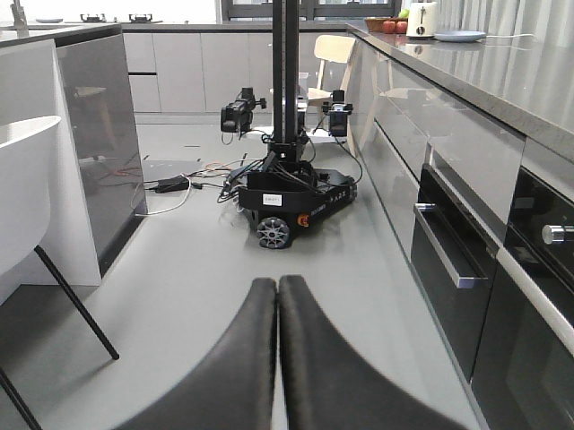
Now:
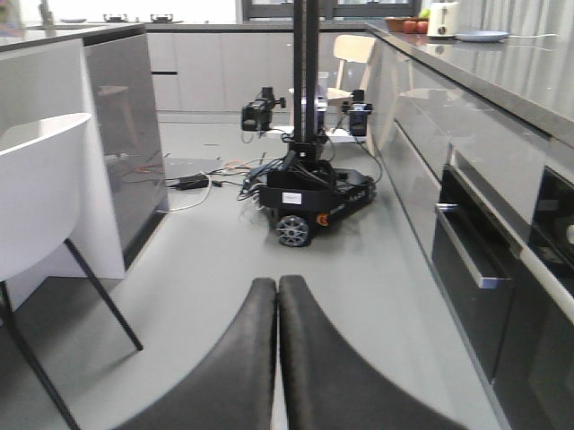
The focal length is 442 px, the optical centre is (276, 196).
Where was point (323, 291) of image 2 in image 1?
hidden
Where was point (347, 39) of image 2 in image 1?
[327, 39]
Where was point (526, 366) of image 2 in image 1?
[504, 367]
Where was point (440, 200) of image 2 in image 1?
[419, 199]
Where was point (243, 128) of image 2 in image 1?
[223, 129]
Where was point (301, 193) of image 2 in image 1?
[282, 195]
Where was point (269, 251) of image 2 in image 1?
[250, 253]
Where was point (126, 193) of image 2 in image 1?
[103, 197]
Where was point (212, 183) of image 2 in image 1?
[192, 185]
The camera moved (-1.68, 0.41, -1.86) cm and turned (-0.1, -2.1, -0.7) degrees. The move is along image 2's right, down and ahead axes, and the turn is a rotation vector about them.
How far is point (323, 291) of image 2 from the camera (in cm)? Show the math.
Match in image 1: hidden, so can't triangulate
Depth ≈ 167.3 cm
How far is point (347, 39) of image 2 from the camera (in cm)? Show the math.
Match in image 1: (327, 39)
Lens distortion: small
Corrected for the turn = (327, 39) rotated by (0.1, 2.1, 0.7) degrees = (345, 38)
Disparity in x = 345 - 347 = -2 px, too small to triangulate
Depth ≈ 300.6 cm
